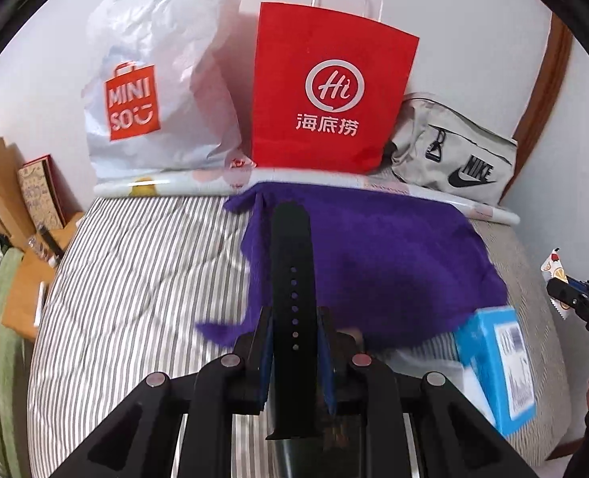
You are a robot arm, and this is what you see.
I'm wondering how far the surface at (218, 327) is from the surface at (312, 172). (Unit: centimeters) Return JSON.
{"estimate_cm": 24.6}

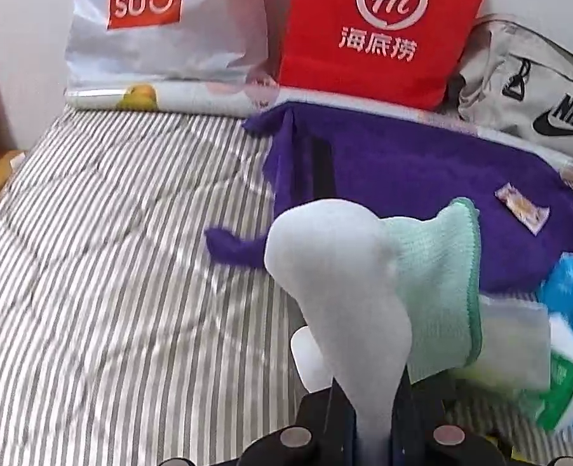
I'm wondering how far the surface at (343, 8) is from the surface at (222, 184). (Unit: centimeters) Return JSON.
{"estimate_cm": 25.5}

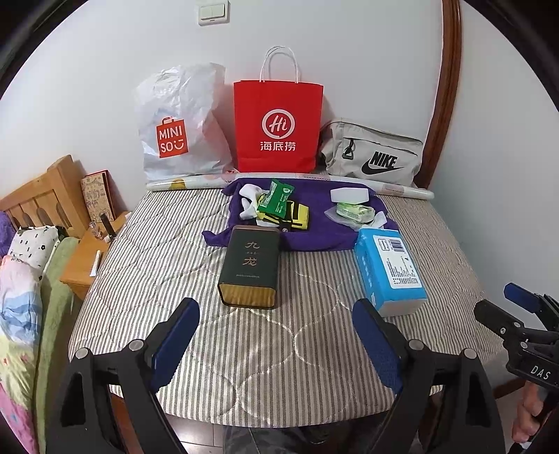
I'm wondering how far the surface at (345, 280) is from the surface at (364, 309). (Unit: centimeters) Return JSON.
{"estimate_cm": 27.5}

